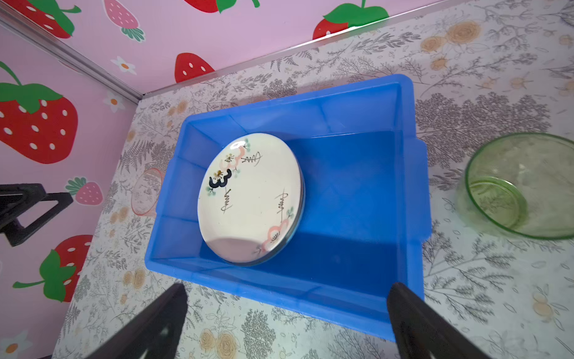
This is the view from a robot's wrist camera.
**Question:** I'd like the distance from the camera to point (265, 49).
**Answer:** About 49.7 centimeters from the camera.

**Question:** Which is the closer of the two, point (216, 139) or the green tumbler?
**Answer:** The green tumbler.

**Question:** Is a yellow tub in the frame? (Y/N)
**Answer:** N

